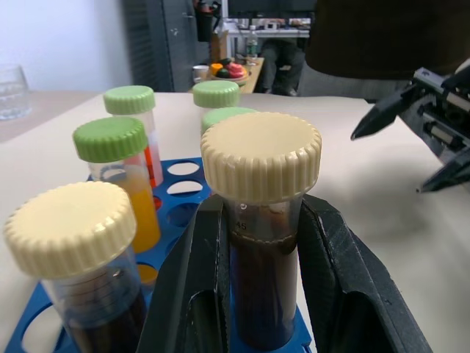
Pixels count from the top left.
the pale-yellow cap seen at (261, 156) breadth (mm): 30
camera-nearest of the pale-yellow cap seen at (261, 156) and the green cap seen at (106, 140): pale-yellow cap
